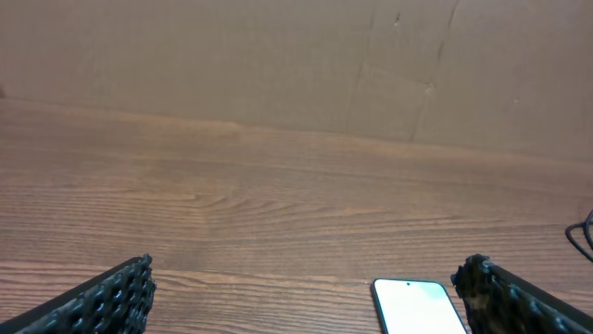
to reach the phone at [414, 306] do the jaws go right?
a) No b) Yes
b
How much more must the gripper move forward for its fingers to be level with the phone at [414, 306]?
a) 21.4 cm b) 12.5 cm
b
